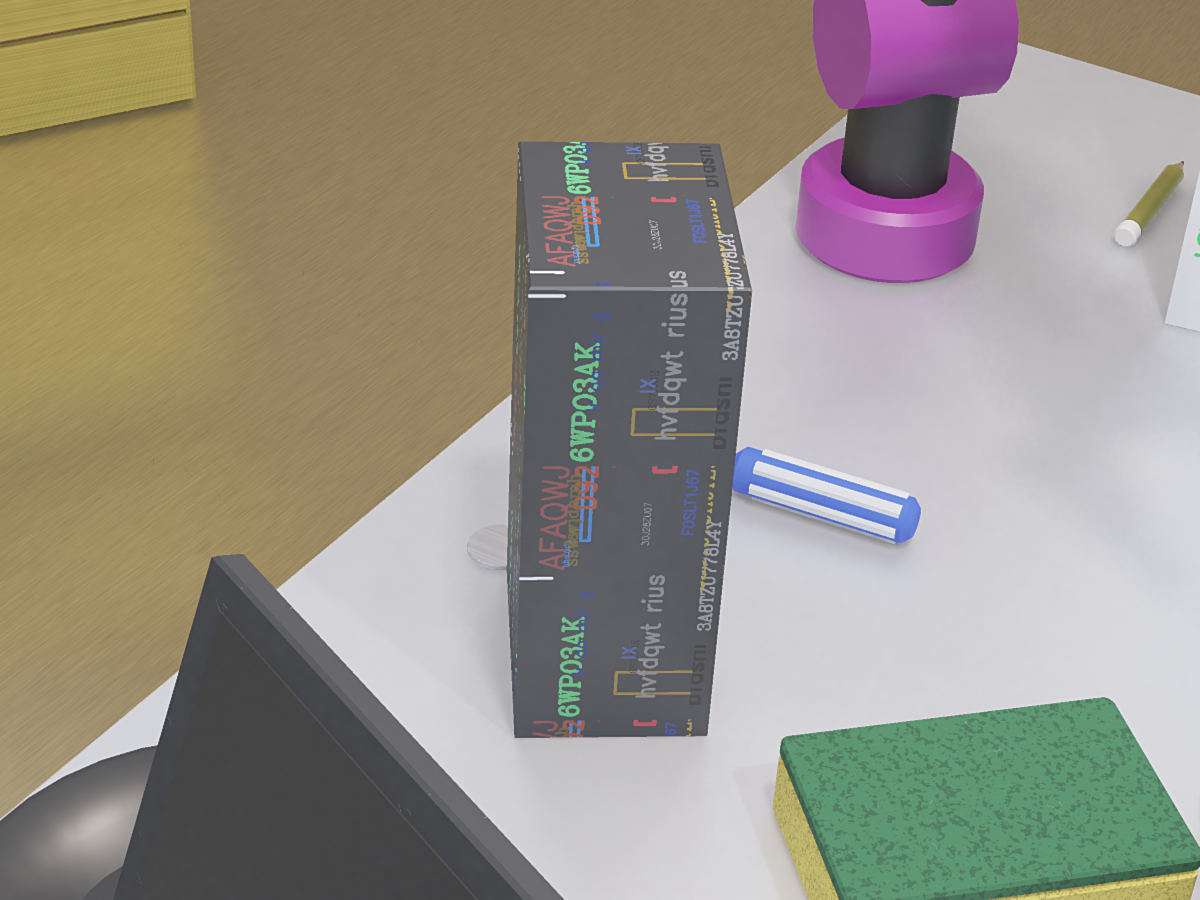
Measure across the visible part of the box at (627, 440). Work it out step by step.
Real span ≈ 19.5 cm
Endpoints: (620, 736), (636, 143)
Span in the image = √((636 − 620)² + (736 − 143)²) = 593 px
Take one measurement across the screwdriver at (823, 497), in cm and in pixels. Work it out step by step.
Real span ≈ 1.9 cm
Endpoints: (817, 519), (833, 470)
Span in the image = √((833 − 817)² + (519 − 470)²) = 52 px
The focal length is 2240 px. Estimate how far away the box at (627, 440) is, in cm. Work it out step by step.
Depth = focal length × real span ÷ span in the image = 2240 × 19.5 ÷ 593 = 73.7 cm
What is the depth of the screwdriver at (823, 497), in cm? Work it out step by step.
Depth = focal length × real span ÷ span in the image = 2240 × 1.9 ÷ 52 = 81.8 cm
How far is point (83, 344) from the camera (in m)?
2.386
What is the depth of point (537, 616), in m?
0.713
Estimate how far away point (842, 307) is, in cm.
97.1
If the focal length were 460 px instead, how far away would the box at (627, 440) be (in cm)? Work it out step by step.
Depth = focal length × real span ÷ span in the image = 460 × 19.5 ÷ 593 = 15.1 cm
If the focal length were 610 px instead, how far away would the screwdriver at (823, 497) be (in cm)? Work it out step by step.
Depth = focal length × real span ÷ span in the image = 610 × 1.9 ÷ 52 = 22.3 cm
